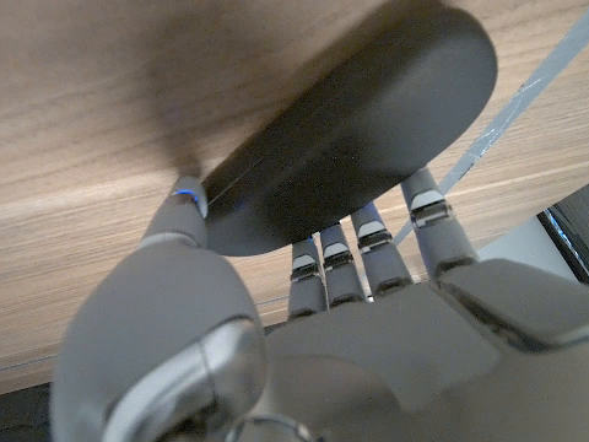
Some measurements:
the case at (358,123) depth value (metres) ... 0.104
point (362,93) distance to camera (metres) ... 0.105
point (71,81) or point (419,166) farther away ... point (419,166)
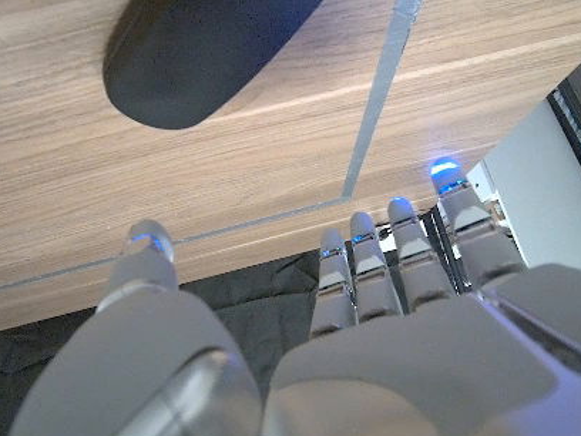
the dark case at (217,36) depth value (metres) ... 0.166
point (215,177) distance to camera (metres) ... 0.342
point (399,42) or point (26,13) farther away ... point (399,42)
